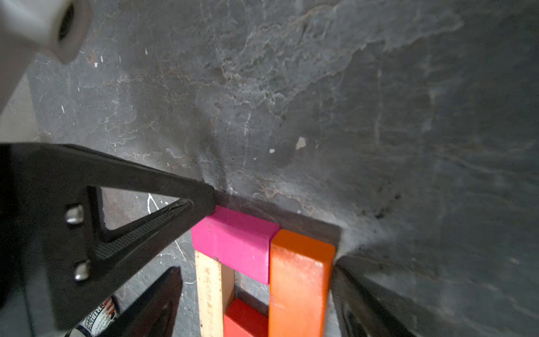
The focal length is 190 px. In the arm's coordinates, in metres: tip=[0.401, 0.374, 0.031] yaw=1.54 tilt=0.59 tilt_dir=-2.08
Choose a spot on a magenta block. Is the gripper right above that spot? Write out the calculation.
Magenta block: at (233, 236)
Where the gripper would land: (265, 269)
Error right in the picture ≈ -0.021 m
Error up in the picture ≈ 0.011 m
Picture right, in the arm's axes = (cos(yaw), sin(yaw)) = (cos(1.54), sin(1.54)) = (0.031, 1.000)
Picture up, in the arm's axes = (-sin(yaw), cos(yaw)) = (-1.000, 0.031)
Move = error right * picture right + error up * picture up = -0.021 * (0.031, 1.000) + 0.011 * (-1.000, 0.031) = (-0.012, -0.021) m
Target = tip + move = (0.401, 0.374) + (-0.012, -0.021) = (0.389, 0.353) m
Length of the move = sqrt((-0.012)^2 + (-0.021)^2) = 0.024 m
Lined up (within 0.02 m)? 0.024 >= 0.02, so no
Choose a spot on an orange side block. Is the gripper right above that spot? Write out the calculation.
Orange side block: at (302, 256)
Where the gripper would land: (265, 269)
Error right in the picture ≈ 0.019 m
Error up in the picture ≈ 0.014 m
Picture right, in the arm's axes = (cos(yaw), sin(yaw)) = (cos(1.54), sin(1.54)) = (0.031, 1.000)
Picture up, in the arm's axes = (-sin(yaw), cos(yaw)) = (-1.000, 0.031)
Move = error right * picture right + error up * picture up = 0.019 * (0.031, 1.000) + 0.014 * (-1.000, 0.031) = (-0.013, 0.019) m
Target = tip + move = (0.401, 0.374) + (-0.013, 0.019) = (0.388, 0.393) m
Length of the move = sqrt((-0.013)^2 + 0.019^2) = 0.023 m
Lined up (within 0.02 m)? 0.023 >= 0.02, so no
